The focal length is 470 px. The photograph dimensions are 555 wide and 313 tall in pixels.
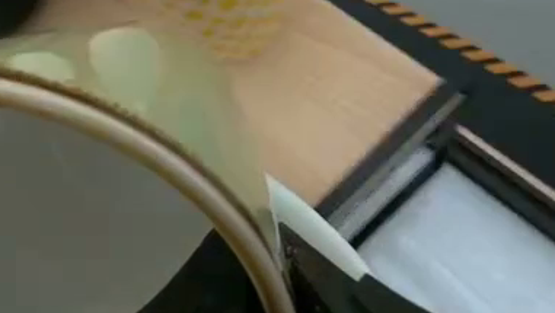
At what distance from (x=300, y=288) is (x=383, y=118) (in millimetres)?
222

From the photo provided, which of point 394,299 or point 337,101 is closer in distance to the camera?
point 394,299

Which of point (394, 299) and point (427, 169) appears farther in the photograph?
point (427, 169)

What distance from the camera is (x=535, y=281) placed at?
381mm

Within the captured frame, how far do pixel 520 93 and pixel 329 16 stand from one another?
105.5 cm

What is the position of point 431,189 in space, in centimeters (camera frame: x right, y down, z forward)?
(12.6, 2.8, 41.6)

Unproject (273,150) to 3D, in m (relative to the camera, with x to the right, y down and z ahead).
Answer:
(-0.004, -0.004, 0.295)

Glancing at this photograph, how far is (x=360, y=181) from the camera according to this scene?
0.255 meters

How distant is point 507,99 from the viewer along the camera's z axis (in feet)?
4.005

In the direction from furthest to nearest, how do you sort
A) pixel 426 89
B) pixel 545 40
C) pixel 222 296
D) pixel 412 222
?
pixel 545 40 > pixel 412 222 > pixel 426 89 > pixel 222 296

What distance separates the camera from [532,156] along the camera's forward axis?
1.164 m

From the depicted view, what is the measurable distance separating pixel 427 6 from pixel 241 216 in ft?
4.699

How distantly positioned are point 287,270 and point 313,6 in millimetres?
267

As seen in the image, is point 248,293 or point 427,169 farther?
point 427,169

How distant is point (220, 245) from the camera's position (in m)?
0.086

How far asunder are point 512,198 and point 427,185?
6.1 cm

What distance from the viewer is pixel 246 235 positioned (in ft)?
0.239

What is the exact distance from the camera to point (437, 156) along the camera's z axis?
419mm

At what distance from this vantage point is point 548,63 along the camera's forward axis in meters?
1.258

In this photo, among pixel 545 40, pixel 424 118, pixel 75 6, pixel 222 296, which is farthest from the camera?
pixel 545 40

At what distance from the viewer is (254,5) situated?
0.265 m

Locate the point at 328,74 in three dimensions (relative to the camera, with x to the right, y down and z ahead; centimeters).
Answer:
(3.0, -5.1, 30.3)

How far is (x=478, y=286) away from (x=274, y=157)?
0.673ft
